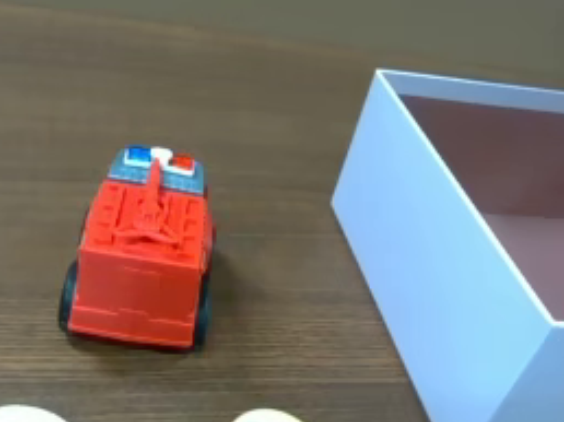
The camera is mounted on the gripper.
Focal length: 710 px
Lengthwise, the red toy truck comes in at around 8.2 centimetres.
The red toy truck sits 28.0 centimetres from the camera.
To grasp the red toy truck, the gripper must open about 5.0 centimetres.
